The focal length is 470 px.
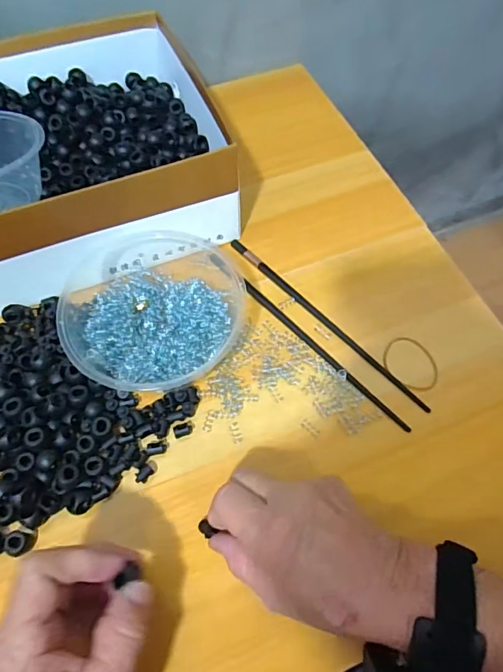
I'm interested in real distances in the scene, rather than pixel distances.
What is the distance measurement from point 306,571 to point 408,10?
2.225 ft

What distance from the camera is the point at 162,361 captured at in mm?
372

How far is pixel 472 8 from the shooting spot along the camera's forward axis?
0.640m

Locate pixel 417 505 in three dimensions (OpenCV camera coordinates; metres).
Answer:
(0.121, 0.124, 0.342)

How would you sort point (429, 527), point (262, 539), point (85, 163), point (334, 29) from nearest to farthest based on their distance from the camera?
point (262, 539) < point (429, 527) < point (85, 163) < point (334, 29)

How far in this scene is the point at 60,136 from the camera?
0.467m

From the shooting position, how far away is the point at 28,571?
0.792 ft

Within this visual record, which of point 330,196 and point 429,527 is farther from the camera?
point 330,196

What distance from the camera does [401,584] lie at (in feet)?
0.854

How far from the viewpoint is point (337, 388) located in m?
0.391

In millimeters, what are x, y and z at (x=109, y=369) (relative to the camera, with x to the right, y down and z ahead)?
(-111, 26, 367)

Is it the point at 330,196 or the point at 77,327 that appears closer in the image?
the point at 77,327

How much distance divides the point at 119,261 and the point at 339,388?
0.752 feet

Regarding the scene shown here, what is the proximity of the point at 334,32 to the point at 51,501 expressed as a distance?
2.066 ft

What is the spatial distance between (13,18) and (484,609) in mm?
609

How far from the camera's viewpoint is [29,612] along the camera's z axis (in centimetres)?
23.3

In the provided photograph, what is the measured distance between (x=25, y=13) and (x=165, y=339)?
35.2cm

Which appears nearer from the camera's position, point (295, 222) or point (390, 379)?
point (390, 379)

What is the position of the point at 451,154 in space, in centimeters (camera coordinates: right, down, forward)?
(37.8, -34.4, 88.8)

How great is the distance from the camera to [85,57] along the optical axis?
48.2 cm

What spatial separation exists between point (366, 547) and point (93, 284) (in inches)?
12.34

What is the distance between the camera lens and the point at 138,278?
1.384 feet

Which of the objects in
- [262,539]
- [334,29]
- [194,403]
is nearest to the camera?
[262,539]
